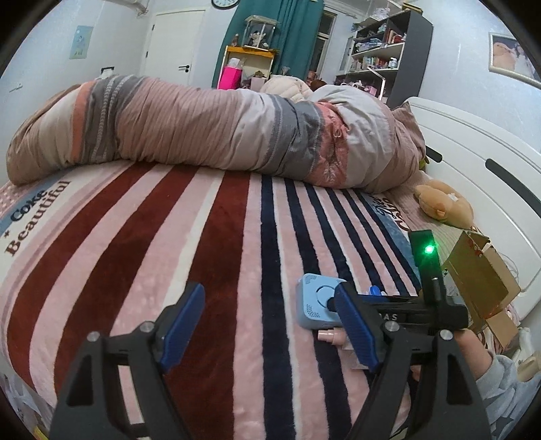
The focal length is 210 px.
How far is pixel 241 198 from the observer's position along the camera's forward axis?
47.6 centimetres

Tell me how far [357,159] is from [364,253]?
303mm

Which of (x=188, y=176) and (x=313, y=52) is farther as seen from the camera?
(x=313, y=52)

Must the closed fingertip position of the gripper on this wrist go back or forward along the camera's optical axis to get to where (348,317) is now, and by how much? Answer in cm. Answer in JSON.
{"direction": "back", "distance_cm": 3.6}

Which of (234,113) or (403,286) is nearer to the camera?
(403,286)

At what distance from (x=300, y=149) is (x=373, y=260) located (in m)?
0.349

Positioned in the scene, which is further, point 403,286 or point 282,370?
point 403,286

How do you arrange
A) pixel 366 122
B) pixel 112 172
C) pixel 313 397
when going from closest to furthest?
pixel 313 397, pixel 112 172, pixel 366 122

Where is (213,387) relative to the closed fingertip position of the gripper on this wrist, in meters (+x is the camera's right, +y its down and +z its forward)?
(-0.059, 0.130, 0.033)

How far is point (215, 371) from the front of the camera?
17.9 centimetres

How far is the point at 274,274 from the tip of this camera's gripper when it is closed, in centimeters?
18.9

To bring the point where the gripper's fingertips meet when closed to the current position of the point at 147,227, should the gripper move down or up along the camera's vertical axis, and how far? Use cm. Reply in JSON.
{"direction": "up", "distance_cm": 3.6}

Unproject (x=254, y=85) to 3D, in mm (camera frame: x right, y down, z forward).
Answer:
(-189, -1696, 2026)

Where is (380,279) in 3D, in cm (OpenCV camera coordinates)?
(22.0, 10.0, 36.3)

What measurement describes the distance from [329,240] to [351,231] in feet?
0.303

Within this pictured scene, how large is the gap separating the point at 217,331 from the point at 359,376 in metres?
0.193

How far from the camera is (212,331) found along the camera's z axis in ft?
0.710

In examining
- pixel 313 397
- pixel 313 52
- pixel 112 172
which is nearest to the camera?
pixel 313 397

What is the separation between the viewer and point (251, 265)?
0.319 metres

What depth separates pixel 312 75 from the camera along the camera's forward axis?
2257mm

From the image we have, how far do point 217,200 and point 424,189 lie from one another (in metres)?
0.668

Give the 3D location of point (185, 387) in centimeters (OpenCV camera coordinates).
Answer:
(-8.7, 16.3, 15.4)

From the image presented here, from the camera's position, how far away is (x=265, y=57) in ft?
6.502

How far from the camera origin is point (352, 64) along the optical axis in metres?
1.723

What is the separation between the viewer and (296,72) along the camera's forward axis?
2.146 meters

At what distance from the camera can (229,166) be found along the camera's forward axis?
547mm

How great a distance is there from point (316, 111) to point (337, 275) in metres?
0.483
